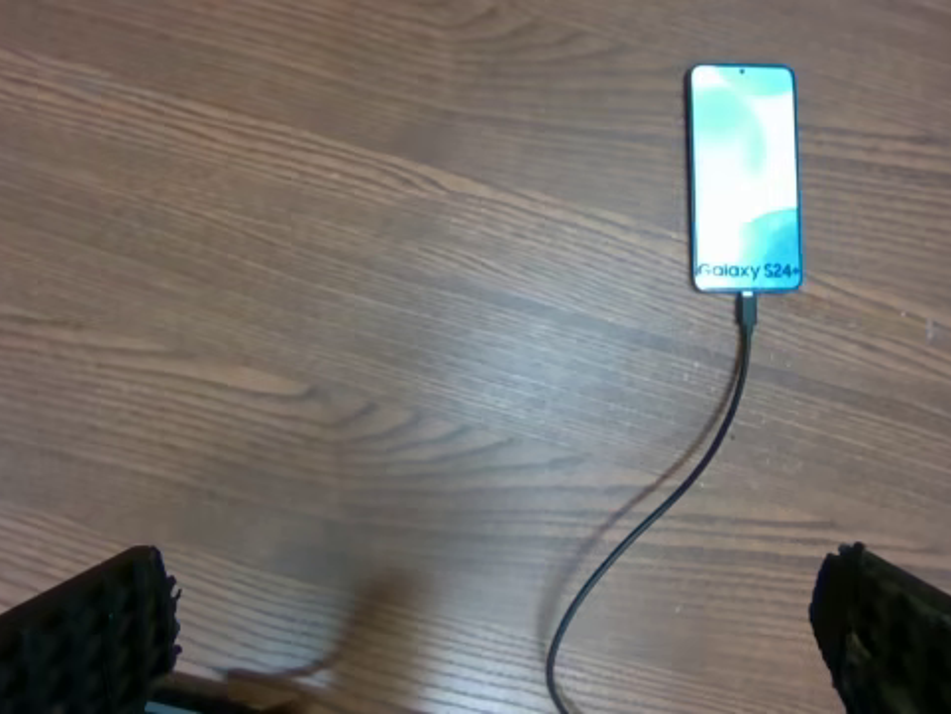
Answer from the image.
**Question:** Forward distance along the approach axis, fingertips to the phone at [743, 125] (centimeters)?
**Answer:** Roughly 39.0 centimeters.

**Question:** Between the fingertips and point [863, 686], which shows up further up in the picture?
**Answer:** In the picture, the fingertips appear further up.

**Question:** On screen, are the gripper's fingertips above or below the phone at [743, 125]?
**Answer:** The gripper's fingertips appear below the phone at [743, 125] in the image.

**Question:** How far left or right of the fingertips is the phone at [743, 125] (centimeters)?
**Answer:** Roughly 17.7 centimeters to the right for the phone at [743, 125].

